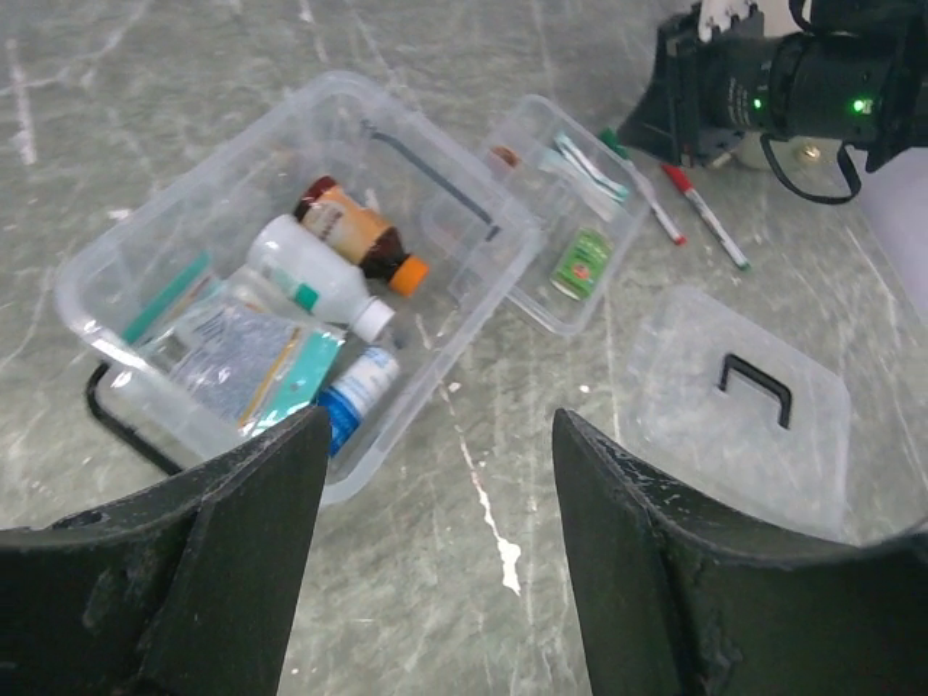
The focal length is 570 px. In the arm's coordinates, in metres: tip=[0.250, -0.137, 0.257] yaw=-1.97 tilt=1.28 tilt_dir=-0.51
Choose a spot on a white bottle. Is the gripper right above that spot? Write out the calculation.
White bottle: at (297, 261)
Spot straight below the gripper: (334, 518)
Error right in the picture: about -0.045 m
Error up in the picture: about 0.156 m
Picture right, in the arm's axes = (cos(yaw), sin(yaw)) = (cos(-1.97), sin(-1.97)) = (-0.389, -0.921)
Picture up, in the arm's axes = (-sin(yaw), cos(yaw)) = (0.921, -0.389)
Move = error right * picture right + error up * picture up = -0.045 * (-0.389, -0.921) + 0.156 * (0.921, -0.389) = (0.161, -0.019) m
Goal = tip + move = (0.250, -0.137) + (0.161, -0.019) = (0.411, -0.156) m
Distance to move = sqrt(0.161^2 + (-0.019)^2) = 0.162 m
Lined up (within 0.02 m)? 0.162 >= 0.02, so no
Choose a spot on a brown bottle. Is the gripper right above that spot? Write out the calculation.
Brown bottle: at (353, 228)
Spot straight below the gripper: (334, 518)
Error right in the picture: about -0.012 m (measured in the arm's xy plane; from this camera angle, the point appears right of the landing spot)
Error up in the picture: about 0.189 m
Picture right, in the arm's axes = (cos(yaw), sin(yaw)) = (cos(-1.97), sin(-1.97)) = (-0.389, -0.921)
Picture up, in the arm's axes = (-sin(yaw), cos(yaw)) = (0.921, -0.389)
Move = error right * picture right + error up * picture up = -0.012 * (-0.389, -0.921) + 0.189 * (0.921, -0.389) = (0.179, -0.062) m
Goal = tip + move = (0.250, -0.137) + (0.179, -0.062) = (0.429, -0.199) m
Distance to move = sqrt(0.179^2 + (-0.062)^2) = 0.189 m
Lined up (within 0.02 m)? 0.189 >= 0.02, so no
